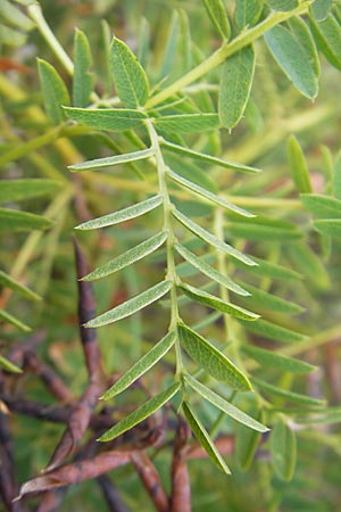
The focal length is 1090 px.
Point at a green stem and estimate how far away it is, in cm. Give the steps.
Location: (171, 238)
Edges: (150, 120), (180, 374)
Span in the image = √((180 - 150)² + (374 - 120)²) = 256 px
Real span ≈ 5.5 cm
Depth = focal length · real span / span in the image = 1090 · 5.5 / 256 = 23.4 cm
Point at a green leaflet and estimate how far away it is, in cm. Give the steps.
Location: (207, 157)
Edges: (161, 143), (259, 171)
Span in the image = √((259 - 161)² + (171 - 143)²) = 102 px
Real span ≈ 2.2 cm
Depth = focal length · real span / span in the image = 1090 · 2.2 / 102 = 23.5 cm
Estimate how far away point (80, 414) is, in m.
0.266
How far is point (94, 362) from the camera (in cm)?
27.8
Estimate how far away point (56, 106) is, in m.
0.269
